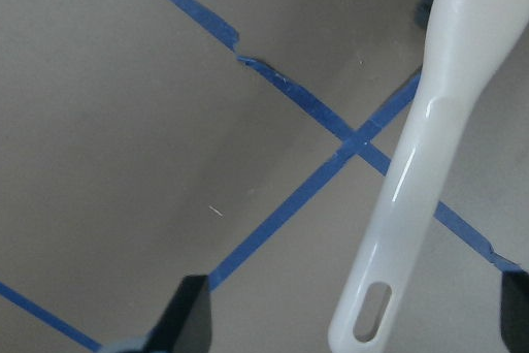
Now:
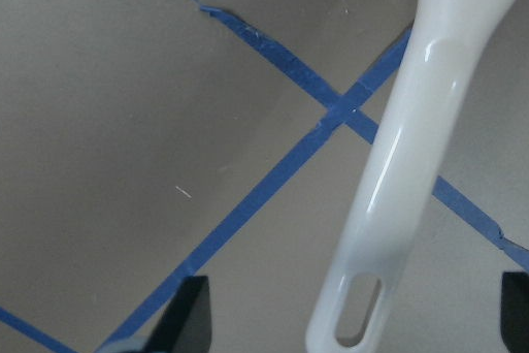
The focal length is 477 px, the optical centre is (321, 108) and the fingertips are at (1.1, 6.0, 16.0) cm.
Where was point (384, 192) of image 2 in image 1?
[394, 215]
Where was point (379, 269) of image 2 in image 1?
[390, 279]
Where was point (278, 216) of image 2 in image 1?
[299, 232]
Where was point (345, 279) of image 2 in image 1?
[363, 286]
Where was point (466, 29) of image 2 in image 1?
[462, 88]
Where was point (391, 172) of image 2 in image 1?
[400, 200]
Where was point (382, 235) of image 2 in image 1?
[392, 252]
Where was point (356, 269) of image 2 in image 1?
[371, 278]
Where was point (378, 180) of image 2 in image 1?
[390, 206]
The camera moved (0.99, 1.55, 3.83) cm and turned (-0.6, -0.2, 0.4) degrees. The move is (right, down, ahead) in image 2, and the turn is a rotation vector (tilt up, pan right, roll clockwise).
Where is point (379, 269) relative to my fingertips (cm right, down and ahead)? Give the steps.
In image 1: (390, 279)
Lens distortion: small, but the point shifts too little to triangulate reliably
Estimated depth ≈ 17.1 cm
Right of the camera = (x − centre x) × depth ÷ focal length = (379 − 321) × 17.1 ÷ 477 = 2.1 cm
Down from the camera = (y − centre y) × depth ÷ focal length = (269 − 108) × 17.1 ÷ 477 = 5.8 cm
Offset = (right, down, depth) − fingertips = (2.1, 5.8, 17.1) − (1.1, 6.0, 16.0) = (1.0, -0.2, 1.1) cm
Between the fingers? maybe
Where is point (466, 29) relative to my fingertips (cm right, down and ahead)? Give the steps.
In image 1: (462, 88)
Lens distortion: small
Without the rotation = (462, 88) rotated by (0.6, 0.2, -0.4) degrees = (464, 82)
Parallax in y = 82 − 29 = 53 px
Pixels from centre = 82 − 108 = -26 px
Depth = (focal length × move down − pixels from centre × move ahead) ÷ parallax = (477 × 1.55 − (-26) × 3.83) ÷ 53 = (739.35 − (-99.58)) ÷ 53 = 838.93 ÷ 53 = 15.8 cm
Right of the camera = (x − centre x) × depth ÷ focal length = (466 − 321) × 15.8 ÷ 477 = 4.8 cm
Down from the camera = (y − centre y) × depth ÷ focal length = (29 − 108) × 15.8 ÷ 477 = -2.6 cm
Offset = (right, down, depth) − fingertips = (4.8, -2.6, 15.8) − (1.1, 6.0, 16.0) = (3.7, -8.6, -0.2) cm
Between the fingers? no
